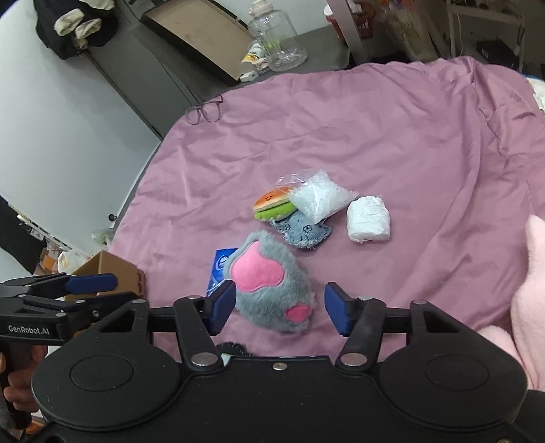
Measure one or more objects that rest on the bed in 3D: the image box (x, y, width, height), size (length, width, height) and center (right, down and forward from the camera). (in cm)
gray plush toy: [223, 231, 91, 101]; [9.2, 6.1, 7.9]; [0.5, 6.4, 24.2] cm
hamburger plush toy: [253, 186, 44, 36]; [5.1, 3.3, 4.0]; [0.5, -1.3, 31.4] cm

